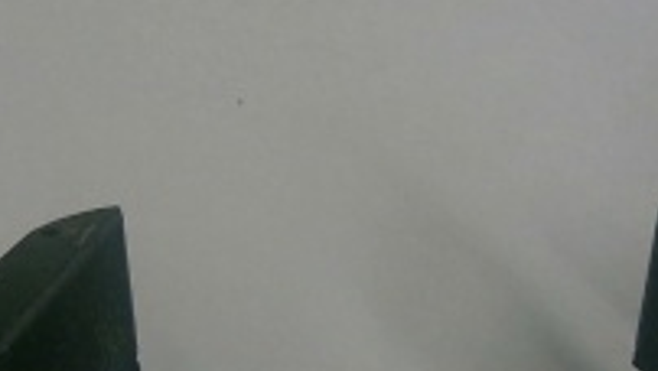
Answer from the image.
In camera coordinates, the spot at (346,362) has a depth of 14.6 centimeters.
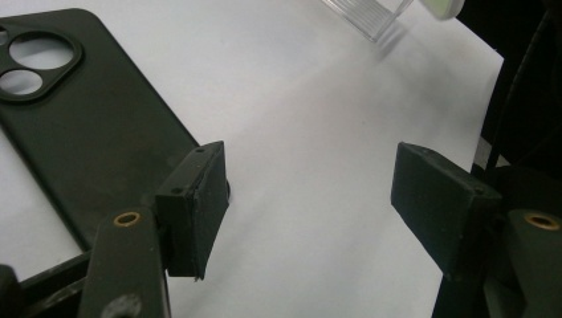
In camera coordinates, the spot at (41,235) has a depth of 13.2 centimeters.
